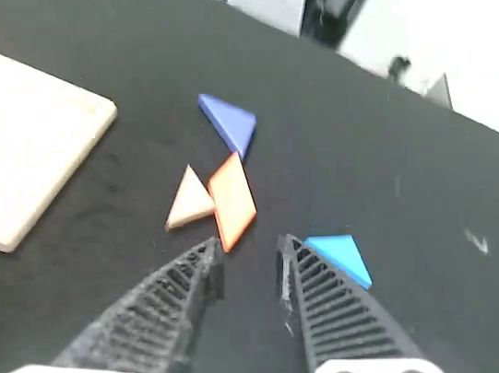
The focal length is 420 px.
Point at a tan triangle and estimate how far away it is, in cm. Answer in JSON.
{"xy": [193, 203], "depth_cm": 26.4}
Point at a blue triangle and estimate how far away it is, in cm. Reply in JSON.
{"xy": [233, 122], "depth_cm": 32.4}
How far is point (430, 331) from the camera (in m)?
0.274
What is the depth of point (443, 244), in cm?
33.0
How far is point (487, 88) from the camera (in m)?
0.924
